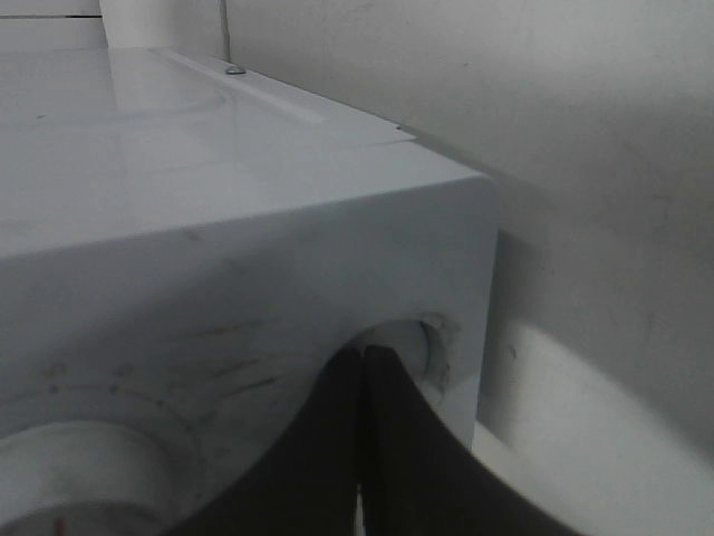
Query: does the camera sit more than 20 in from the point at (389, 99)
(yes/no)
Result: No
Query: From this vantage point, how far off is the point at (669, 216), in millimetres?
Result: 104 mm
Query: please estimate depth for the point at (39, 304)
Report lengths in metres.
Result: 0.079 m
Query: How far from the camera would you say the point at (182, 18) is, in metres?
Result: 0.379 m
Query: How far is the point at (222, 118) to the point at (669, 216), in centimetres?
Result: 11.1 cm
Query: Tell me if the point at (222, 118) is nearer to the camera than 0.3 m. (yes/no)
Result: Yes
